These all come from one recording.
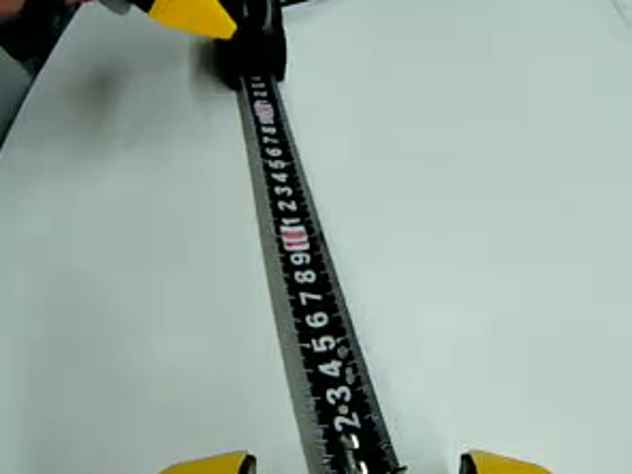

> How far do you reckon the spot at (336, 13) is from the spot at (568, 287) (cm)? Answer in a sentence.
They're about 29.8 cm apart.
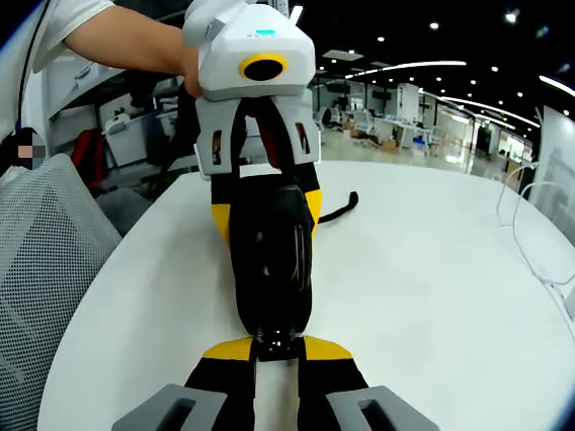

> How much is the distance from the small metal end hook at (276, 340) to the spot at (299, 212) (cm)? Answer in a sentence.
That's roughly 7.6 cm.
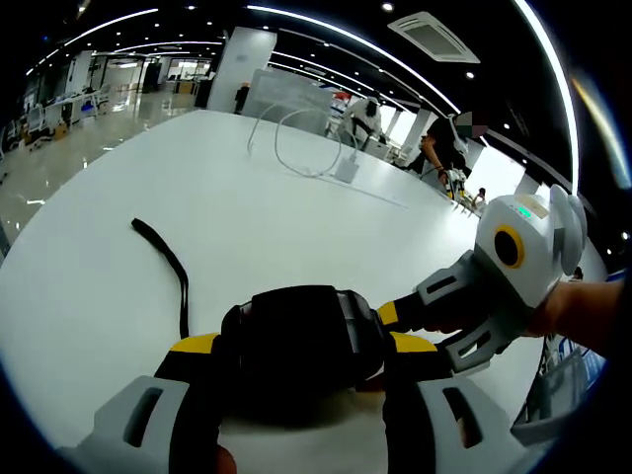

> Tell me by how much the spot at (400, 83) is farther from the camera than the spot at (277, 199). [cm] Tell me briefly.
Just about 342.7 cm.
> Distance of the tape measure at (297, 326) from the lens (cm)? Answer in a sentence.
Its depth is about 7.5 cm.
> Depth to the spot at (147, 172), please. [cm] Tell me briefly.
Roughly 25.3 cm.
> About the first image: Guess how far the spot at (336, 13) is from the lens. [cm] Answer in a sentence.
Its depth is about 35.6 cm.
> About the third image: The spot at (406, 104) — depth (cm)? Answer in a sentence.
The camera is 492.2 cm from the spot at (406, 104).
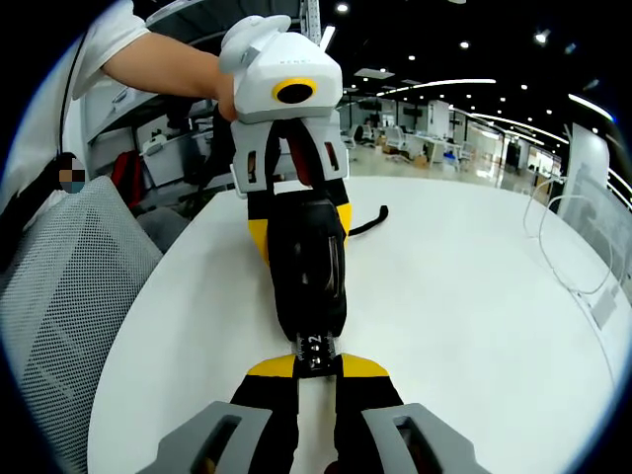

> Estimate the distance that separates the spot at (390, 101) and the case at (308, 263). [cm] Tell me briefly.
roughly 613.3 cm
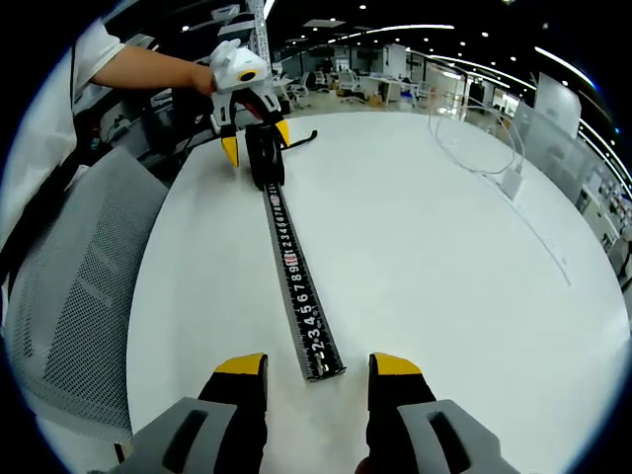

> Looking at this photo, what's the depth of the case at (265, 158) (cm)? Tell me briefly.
Roughly 24.9 cm.
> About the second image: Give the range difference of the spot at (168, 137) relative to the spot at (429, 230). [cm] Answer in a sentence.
It's 71.8 cm farther away.
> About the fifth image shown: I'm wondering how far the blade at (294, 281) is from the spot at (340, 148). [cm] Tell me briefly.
~30.7 cm
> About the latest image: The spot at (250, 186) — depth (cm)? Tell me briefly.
30.2 cm, roughly.
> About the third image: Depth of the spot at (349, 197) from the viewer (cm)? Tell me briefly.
Roughly 44.0 cm.
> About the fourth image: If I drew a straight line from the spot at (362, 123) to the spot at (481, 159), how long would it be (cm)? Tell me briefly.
Roughly 325.3 cm.
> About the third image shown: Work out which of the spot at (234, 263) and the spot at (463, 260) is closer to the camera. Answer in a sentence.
The spot at (463, 260) is nearer the lens.
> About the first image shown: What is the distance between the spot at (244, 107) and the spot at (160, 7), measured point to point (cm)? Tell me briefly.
About 8.6 cm, straight-line.
